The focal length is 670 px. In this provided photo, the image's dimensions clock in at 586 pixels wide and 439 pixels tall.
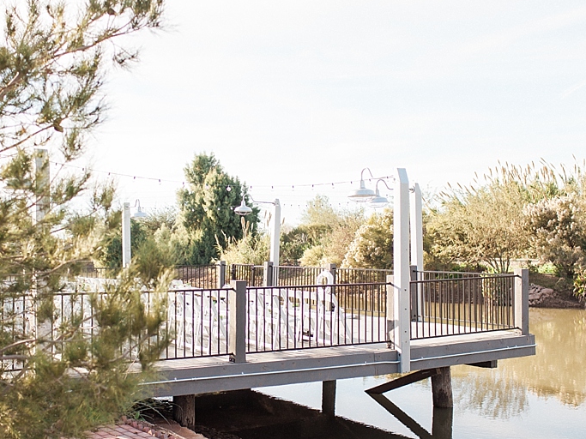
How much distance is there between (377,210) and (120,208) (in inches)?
850

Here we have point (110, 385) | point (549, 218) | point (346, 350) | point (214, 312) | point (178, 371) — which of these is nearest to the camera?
point (110, 385)

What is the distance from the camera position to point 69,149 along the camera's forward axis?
10.9ft

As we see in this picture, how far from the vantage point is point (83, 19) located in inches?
132

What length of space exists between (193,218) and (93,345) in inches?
893

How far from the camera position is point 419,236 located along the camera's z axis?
35.8 ft

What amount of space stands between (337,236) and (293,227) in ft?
20.9

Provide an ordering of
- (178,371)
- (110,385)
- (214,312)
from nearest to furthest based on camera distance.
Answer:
(110,385)
(178,371)
(214,312)

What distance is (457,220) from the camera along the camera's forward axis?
2465 centimetres

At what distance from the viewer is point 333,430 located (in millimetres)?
9019

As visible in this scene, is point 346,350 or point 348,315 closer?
point 346,350

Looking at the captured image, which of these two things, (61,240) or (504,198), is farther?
(504,198)

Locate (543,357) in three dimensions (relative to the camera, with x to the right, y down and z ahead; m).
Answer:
(5.16, 2.87, 14.26)

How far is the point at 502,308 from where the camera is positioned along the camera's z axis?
975 centimetres

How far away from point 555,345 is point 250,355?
1022cm

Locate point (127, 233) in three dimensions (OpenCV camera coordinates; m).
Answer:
(-3.03, 0.26, 12.12)

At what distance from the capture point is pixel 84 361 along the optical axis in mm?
2701

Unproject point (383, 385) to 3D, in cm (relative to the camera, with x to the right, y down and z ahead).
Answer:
(145, 266, 1086)

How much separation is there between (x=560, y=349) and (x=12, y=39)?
1451 centimetres

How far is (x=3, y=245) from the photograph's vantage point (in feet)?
10.2

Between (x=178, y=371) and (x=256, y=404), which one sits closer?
(x=178, y=371)

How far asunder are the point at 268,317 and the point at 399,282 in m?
2.16

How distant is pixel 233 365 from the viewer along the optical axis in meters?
7.18
